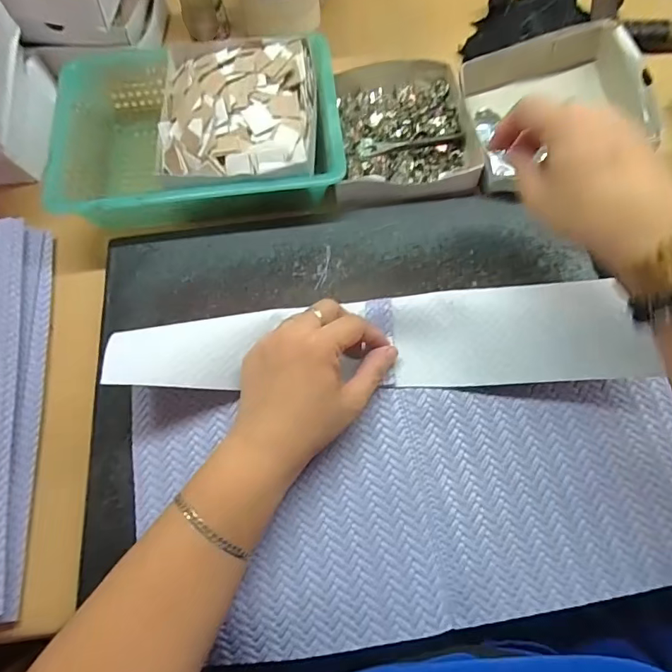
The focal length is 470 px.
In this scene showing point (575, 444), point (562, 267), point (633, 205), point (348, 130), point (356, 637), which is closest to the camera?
point (633, 205)

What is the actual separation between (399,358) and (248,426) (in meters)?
0.125

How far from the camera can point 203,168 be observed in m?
0.381

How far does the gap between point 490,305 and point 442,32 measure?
480 millimetres

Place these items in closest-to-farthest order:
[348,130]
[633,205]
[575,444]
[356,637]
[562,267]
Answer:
[633,205]
[356,637]
[575,444]
[562,267]
[348,130]

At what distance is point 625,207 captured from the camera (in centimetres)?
25.5

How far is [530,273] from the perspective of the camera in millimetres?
380

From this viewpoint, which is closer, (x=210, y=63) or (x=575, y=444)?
(x=575, y=444)

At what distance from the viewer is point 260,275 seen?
0.387 metres

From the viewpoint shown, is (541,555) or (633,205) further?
(541,555)

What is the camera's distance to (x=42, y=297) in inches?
15.72

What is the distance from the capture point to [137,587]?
9.93 inches

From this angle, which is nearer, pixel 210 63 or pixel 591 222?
pixel 591 222

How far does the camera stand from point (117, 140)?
45.8 centimetres

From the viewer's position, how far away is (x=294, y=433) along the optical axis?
29.3 centimetres

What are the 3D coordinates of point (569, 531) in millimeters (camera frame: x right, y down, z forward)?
(156, 131, 312)

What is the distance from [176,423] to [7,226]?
238 mm

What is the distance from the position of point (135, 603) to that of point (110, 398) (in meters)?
0.154

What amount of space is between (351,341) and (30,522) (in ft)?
0.883

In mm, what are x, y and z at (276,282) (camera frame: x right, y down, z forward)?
(-49, -44, 385)

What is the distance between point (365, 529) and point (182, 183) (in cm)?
30.5

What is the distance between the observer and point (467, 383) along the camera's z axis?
346mm

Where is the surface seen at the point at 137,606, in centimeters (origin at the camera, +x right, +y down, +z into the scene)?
(-10.6, 14.4, 24.7)
